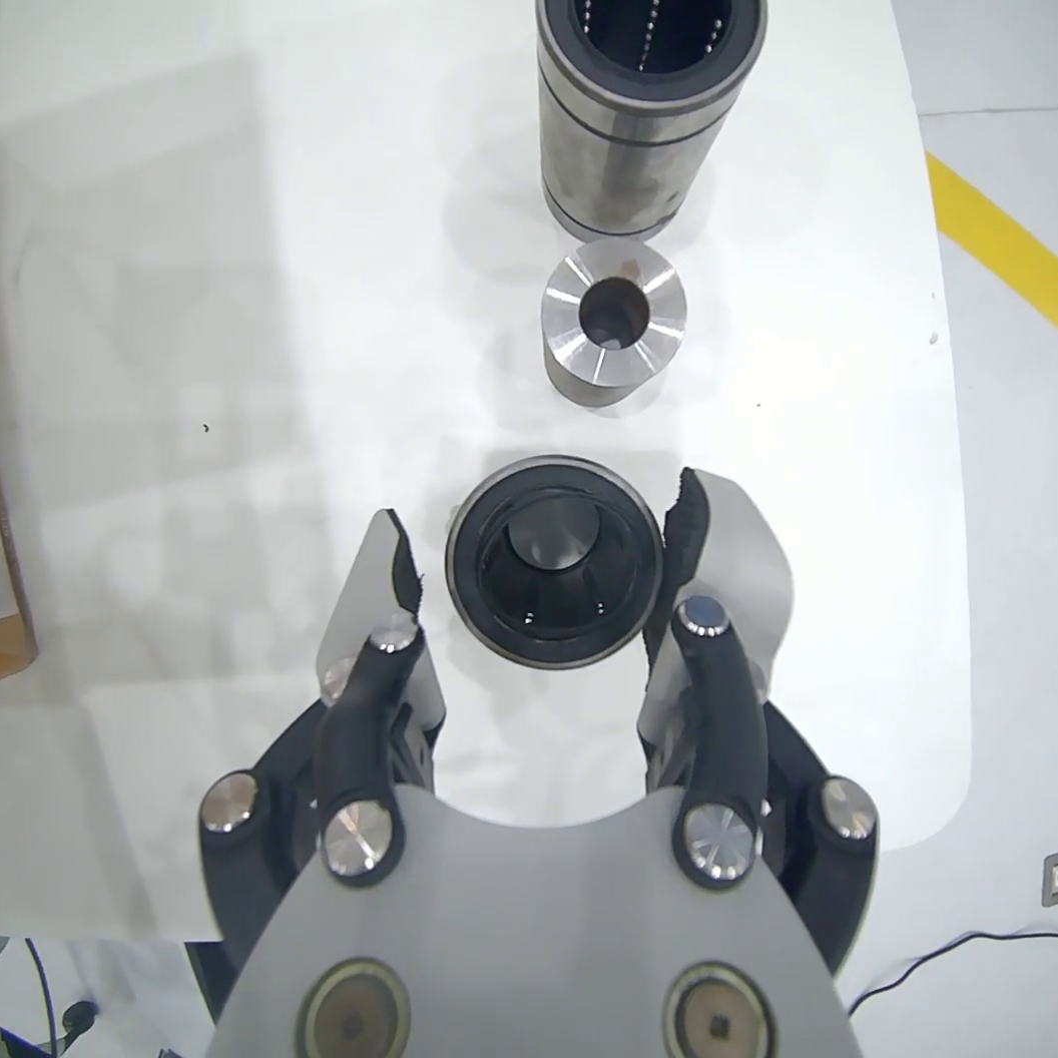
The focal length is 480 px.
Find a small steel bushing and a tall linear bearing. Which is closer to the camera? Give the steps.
Small steel bushing: at (612, 335), depth ≈ 12.2 cm
Tall linear bearing: at (645, 110), depth ≈ 9.7 cm
Compare the depths: 9.7 < 12.2
Closer: tall linear bearing
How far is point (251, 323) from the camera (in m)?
0.171
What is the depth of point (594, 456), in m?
0.174
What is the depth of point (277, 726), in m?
0.186
